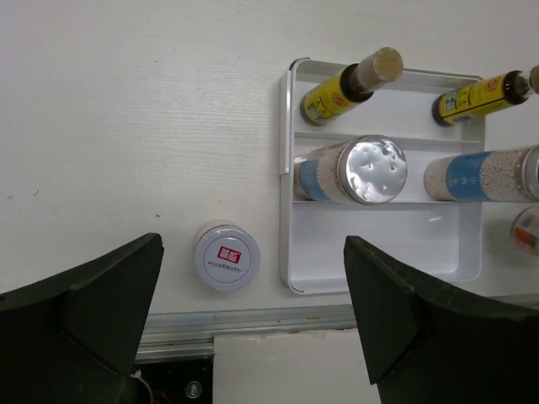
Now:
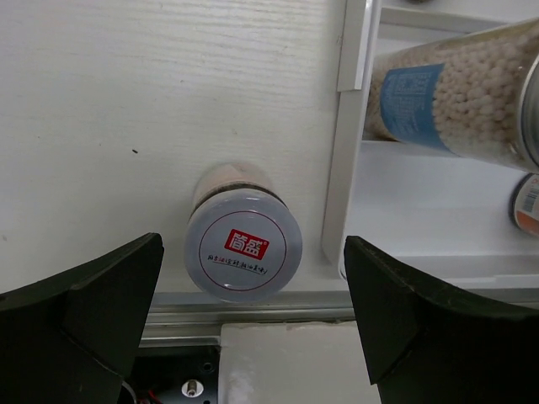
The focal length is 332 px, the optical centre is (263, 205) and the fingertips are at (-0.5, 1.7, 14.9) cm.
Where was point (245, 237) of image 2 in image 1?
[228, 250]
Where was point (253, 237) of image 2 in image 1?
[232, 250]
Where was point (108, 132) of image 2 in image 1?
[141, 204]
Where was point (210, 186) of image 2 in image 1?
[206, 229]
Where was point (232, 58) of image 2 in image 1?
[216, 159]
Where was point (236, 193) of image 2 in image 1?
[222, 227]
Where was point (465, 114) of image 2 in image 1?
[327, 180]
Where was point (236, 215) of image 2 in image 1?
[222, 238]
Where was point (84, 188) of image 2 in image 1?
[124, 240]
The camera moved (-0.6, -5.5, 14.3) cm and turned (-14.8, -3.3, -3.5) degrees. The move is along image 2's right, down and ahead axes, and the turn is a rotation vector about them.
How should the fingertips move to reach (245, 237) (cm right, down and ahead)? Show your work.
Match in image 1: (228, 250)
Lens distortion: small
With the camera's turn undone = (228, 250) rotated by (14.8, 3.3, 3.5) degrees = (247, 162)
Disparity in y = 162 - 237 = -75 px
Pixels from centre = 162 - 205 = -43 px
Depth = (focal length * move down - pixels from centre * move ahead) / disparity = (332 * (-5.5) - (-43) * 14.3) / (-75) = (-1826 - (-614.9)) / (-75) = -1211.1 / (-75) = 16.1 cm
Right of the camera = (x - centre x) * depth / focal length = (245 - 263) * 16.1 / 332 = -0.9 cm
Down from the camera = (y - centre y) * depth / focal length = (237 - 205) * 16.1 / 332 = 1.6 cm
Offset = (right, down, depth) - fingertips = (-0.9, 1.6, 16.1) - (-0.5, 1.7, 14.9) = (-0.4, -0.1, 1.2) cm
Is that point where the fingertips would close? maybe
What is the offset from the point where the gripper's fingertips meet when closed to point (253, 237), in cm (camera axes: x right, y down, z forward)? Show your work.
Match in image 1: (232, 250)
Lens distortion: small
With the camera's turn undone = (232, 250) rotated by (14.8, 3.3, 3.5) degrees = (251, 162)
Disparity in y = 162 - 237 = -75 px
Pixels from centre = 162 - 205 = -43 px
Depth = (focal length * move down - pixels from centre * move ahead) / disparity = (332 * (-5.5) - (-43) * 14.3) / (-75) = (-1826 - (-614.9)) / (-75) = -1211.1 / (-75) = 16.1 cm
Right of the camera = (x - centre x) * depth / focal length = (253 - 263) * 16.1 / 332 = -0.5 cm
Down from the camera = (y - centre y) * depth / focal length = (237 - 205) * 16.1 / 332 = 1.6 cm
Offset = (right, down, depth) - fingertips = (-0.5, 1.6, 16.1) - (-0.5, 1.7, 14.9) = (0.0, -0.1, 1.2) cm
Is that point where the fingertips would close? maybe
